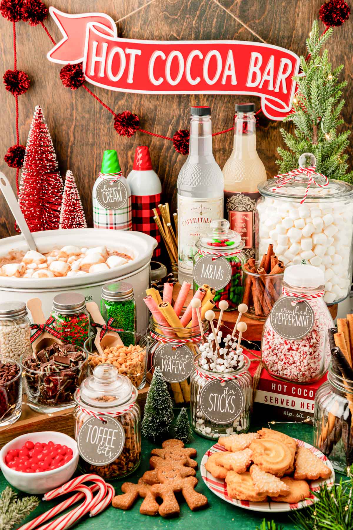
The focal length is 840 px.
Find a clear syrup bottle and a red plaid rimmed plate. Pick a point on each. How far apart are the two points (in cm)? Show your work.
Clear syrup bottle: at (198, 190), depth ≈ 153.2 cm
Red plaid rimmed plate: at (263, 506), depth ≈ 107.6 cm
Offset in the image plane ≈ 45.0 cm
Depth offset = 153.2 - 107.6 = 45.6 cm
Distance = sqrt(offset in the image plane^2 + depth offset^2) = sqrt(45.0^2 + 45.6^2) = 64.1 cm
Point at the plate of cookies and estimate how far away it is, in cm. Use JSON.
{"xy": [266, 470], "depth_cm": 109.4}
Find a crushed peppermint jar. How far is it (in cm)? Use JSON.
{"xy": [298, 328], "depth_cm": 124.7}
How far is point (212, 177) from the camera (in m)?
1.530
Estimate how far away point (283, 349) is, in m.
1.272
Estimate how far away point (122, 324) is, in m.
1.385
